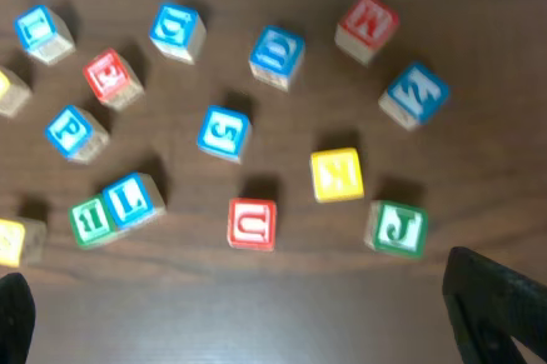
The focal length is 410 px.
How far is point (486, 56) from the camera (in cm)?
29.0
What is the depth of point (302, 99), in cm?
30.9
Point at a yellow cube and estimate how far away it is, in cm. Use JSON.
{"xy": [334, 163], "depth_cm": 26.8}
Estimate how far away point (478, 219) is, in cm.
27.6
